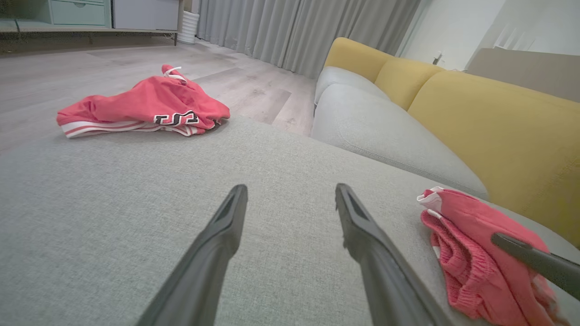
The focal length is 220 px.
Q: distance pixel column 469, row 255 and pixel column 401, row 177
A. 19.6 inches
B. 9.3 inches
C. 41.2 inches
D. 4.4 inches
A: B.
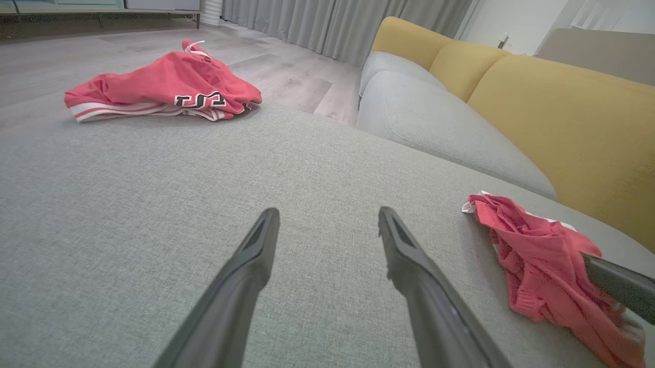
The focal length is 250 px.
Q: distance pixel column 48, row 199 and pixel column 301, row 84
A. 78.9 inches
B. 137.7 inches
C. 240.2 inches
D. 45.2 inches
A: A.
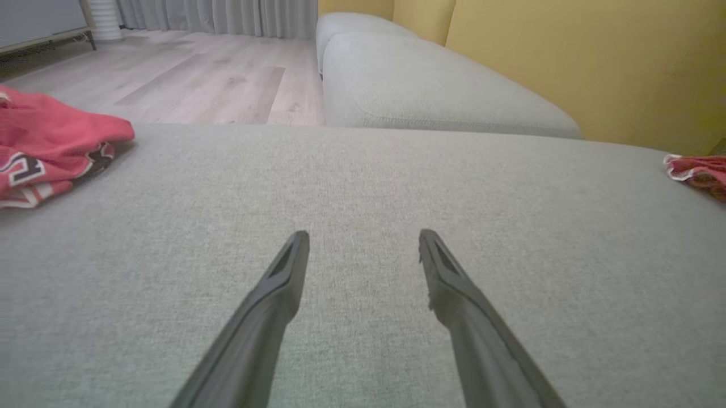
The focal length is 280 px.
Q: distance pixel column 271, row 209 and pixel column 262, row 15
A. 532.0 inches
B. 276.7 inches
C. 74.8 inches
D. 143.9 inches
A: D.
